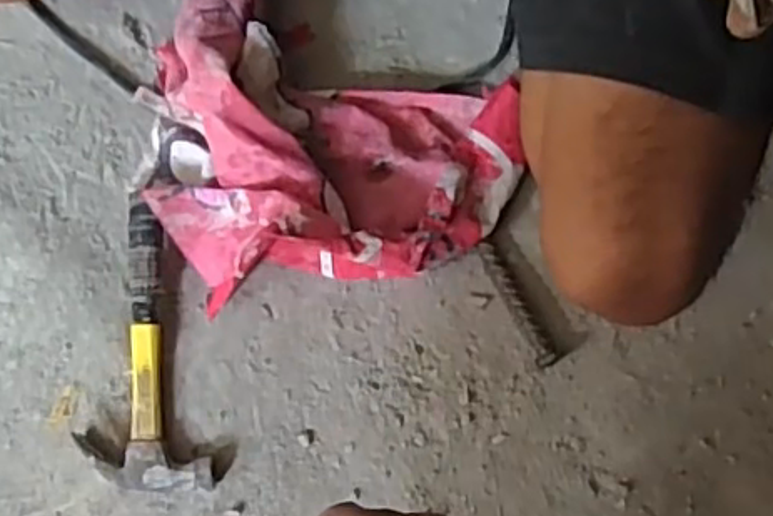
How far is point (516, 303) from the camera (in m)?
0.740
